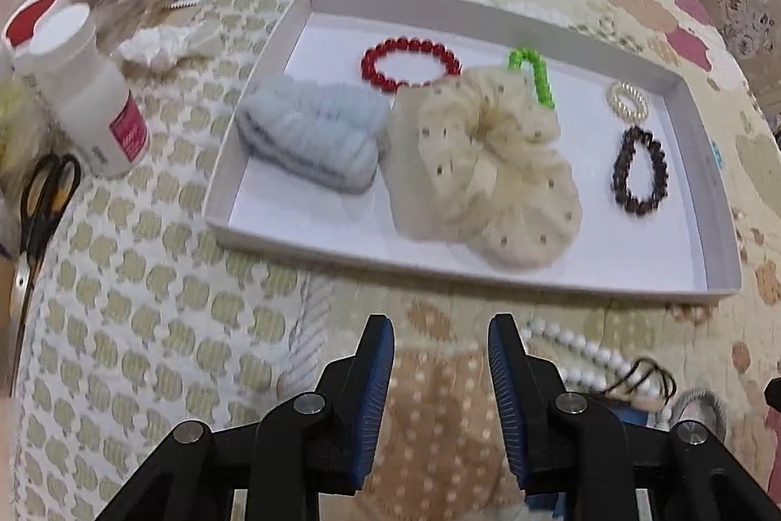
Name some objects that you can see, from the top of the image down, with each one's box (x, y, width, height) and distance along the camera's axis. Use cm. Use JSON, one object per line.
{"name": "red bead bracelet", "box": [361, 36, 100, 58], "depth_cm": 26.0}
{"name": "green bead bracelet", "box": [508, 48, 46, 62], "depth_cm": 29.7}
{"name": "cream scrunchie", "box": [381, 68, 200, 200], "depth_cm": 21.3}
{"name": "white pearl bracelet", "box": [607, 82, 41, 42], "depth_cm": 31.4}
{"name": "dark brown bead bracelet", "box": [612, 126, 56, 90], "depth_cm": 29.0}
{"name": "white pearl bracelet", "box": [521, 318, 142, 81], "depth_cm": 20.6}

